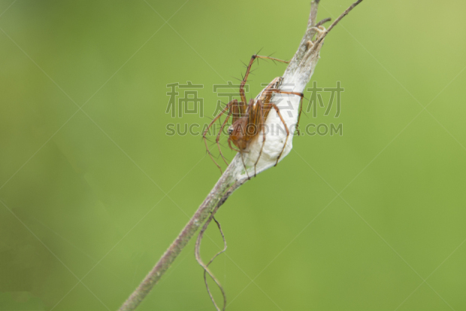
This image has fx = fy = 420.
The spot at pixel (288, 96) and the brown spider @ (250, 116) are 0.6 cm apart.
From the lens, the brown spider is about 5.7 cm away.
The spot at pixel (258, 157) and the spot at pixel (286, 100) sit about 0.9 cm from each other.
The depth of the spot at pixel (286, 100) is 5.7 cm.
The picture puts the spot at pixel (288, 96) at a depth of 5.7 cm.
